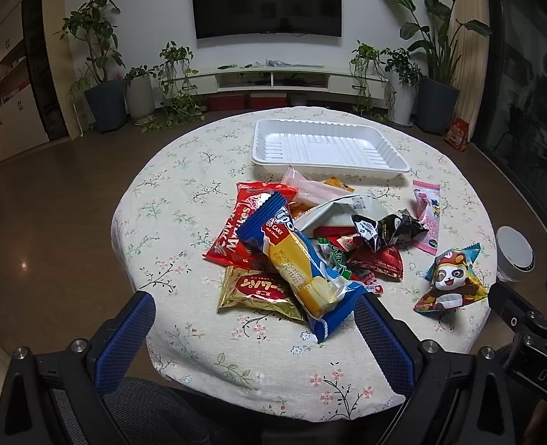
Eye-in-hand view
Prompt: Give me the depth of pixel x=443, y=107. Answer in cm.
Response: Approximately 191.0 cm.

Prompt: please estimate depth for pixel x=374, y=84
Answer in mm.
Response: I'd say 2094 mm.

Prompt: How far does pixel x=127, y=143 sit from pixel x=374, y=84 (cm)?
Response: Estimated: 256.6 cm.

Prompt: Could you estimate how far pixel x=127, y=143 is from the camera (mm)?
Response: Roughly 1939 mm from the viewpoint.

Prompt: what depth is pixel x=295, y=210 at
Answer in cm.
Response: About 35.1 cm.

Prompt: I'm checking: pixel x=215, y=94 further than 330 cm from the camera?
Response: no

